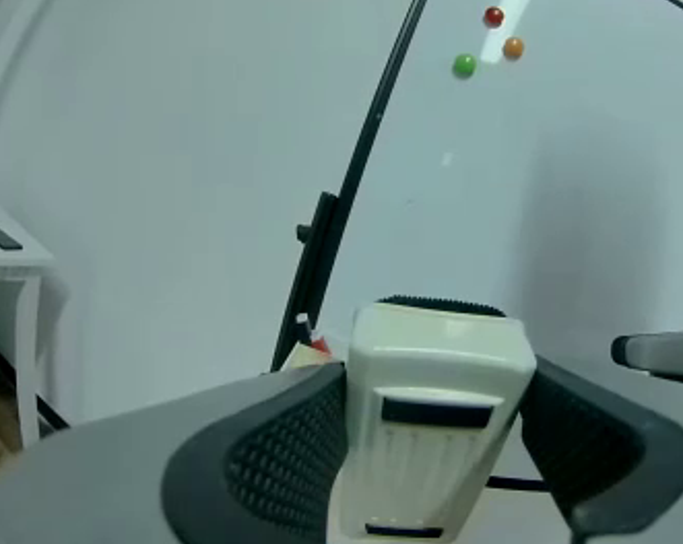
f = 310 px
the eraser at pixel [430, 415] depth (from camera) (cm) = 10
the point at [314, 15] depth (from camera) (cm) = 38
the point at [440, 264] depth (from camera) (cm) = 37
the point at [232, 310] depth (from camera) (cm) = 44
